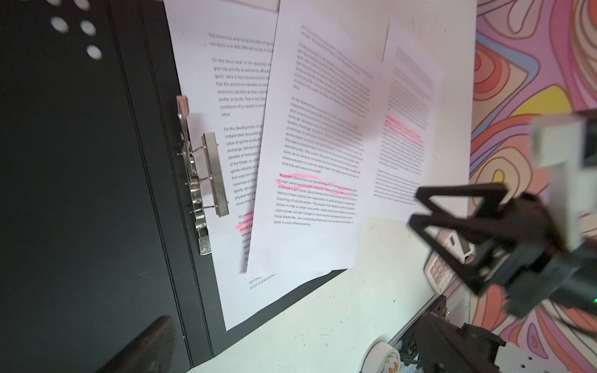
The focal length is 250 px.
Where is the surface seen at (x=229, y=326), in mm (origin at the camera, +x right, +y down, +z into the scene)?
(-74, 140, 255)

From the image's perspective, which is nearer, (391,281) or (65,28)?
(65,28)

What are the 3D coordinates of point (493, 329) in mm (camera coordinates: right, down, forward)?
(589, 406, 751)

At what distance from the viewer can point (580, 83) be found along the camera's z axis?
0.542 m

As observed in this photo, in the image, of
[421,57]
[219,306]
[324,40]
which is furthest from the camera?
[421,57]

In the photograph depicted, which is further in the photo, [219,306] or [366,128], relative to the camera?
[366,128]

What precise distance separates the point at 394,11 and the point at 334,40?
15.5cm

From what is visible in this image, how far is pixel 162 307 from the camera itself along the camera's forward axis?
214 millimetres

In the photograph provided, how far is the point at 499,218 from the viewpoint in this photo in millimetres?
244

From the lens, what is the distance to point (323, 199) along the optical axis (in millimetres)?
329

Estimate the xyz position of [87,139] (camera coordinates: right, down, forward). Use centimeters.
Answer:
(-15.3, -3.1, 17.3)

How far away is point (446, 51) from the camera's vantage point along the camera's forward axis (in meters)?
0.521

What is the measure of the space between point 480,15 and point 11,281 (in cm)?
94.5

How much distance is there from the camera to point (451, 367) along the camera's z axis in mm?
75

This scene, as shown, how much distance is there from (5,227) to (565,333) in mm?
1029

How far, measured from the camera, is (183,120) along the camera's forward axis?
197 mm

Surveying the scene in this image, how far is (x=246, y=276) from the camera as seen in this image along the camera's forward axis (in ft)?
0.863

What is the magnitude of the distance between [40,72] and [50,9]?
0.126 ft

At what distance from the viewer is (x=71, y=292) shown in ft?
0.568

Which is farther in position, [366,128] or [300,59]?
[366,128]

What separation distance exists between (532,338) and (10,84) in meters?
1.072

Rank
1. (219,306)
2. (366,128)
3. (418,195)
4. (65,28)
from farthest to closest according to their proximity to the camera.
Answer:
(366,128)
(418,195)
(219,306)
(65,28)

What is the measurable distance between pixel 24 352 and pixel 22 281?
1.84 inches
